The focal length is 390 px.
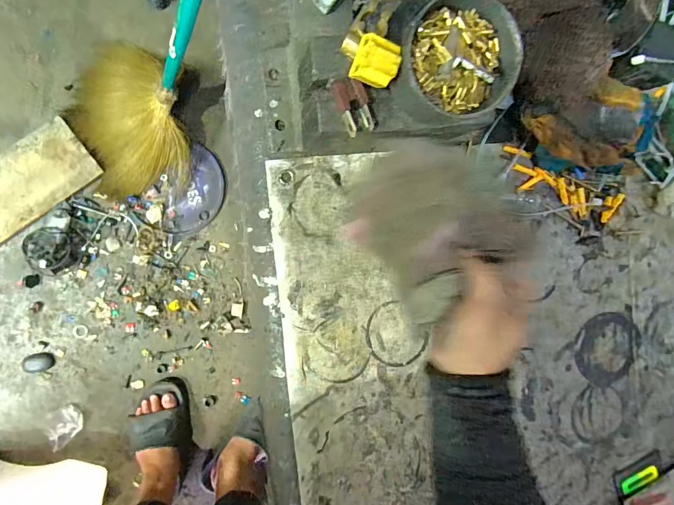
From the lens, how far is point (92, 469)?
849 millimetres

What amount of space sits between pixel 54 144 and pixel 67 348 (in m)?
0.453

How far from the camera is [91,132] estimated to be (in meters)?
0.764

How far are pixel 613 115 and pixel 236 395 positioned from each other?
871 mm

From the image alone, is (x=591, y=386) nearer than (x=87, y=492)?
Yes

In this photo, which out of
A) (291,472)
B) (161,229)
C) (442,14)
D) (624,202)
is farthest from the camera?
(161,229)

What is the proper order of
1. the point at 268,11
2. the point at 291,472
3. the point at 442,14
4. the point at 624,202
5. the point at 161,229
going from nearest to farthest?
the point at 442,14 < the point at 268,11 < the point at 291,472 < the point at 624,202 < the point at 161,229

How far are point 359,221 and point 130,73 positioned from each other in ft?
2.308

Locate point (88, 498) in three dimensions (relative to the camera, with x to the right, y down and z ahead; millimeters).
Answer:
(-567, 558, 839)

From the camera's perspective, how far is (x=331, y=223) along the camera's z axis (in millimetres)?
387

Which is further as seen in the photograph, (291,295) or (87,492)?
(87,492)

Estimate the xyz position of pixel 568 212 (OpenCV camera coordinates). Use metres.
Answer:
(0.247, -0.045, 0.449)

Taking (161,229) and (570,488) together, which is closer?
(570,488)

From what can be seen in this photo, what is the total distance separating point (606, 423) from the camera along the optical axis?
0.487 meters

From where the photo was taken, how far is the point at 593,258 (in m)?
0.465

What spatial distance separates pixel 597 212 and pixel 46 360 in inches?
41.00

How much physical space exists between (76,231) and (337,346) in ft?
2.329

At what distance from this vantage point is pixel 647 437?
0.502 m

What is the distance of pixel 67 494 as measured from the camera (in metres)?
0.829

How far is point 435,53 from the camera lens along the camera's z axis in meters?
0.269

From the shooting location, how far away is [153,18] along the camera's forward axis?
0.795 m

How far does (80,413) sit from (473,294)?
37.18 inches

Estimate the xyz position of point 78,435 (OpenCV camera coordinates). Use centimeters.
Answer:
(-59.5, 42.0, 84.0)
